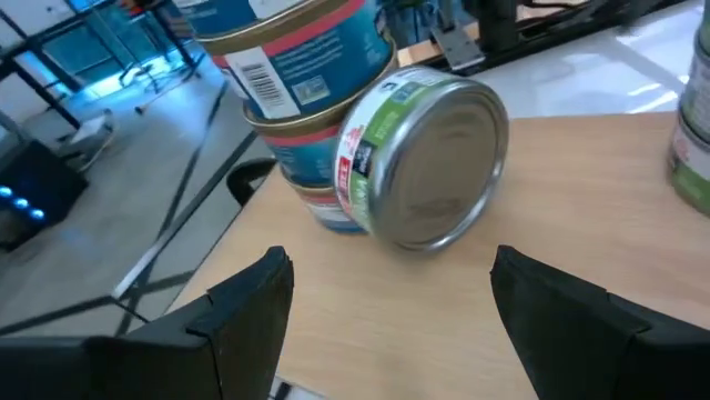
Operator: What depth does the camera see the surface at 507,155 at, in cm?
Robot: Its depth is about 21.5 cm.
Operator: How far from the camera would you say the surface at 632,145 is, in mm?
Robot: Somewhere near 189 mm.
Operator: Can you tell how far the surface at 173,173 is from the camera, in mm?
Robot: I'd estimate 2384 mm.
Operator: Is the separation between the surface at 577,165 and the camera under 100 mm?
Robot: No.
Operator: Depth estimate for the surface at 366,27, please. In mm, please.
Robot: About 147 mm.
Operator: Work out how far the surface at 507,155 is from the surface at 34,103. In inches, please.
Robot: The distance is about 179.3 in.
